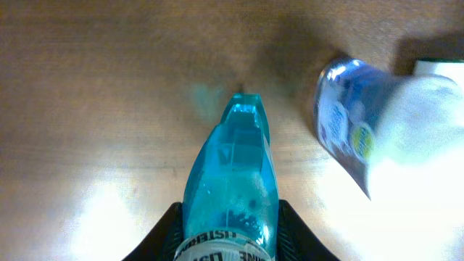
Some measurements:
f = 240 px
**Question:** Compute the distance between the fingertips and the bottle at <229, 220>.
**Answer:** About 2.0 cm straight-line.

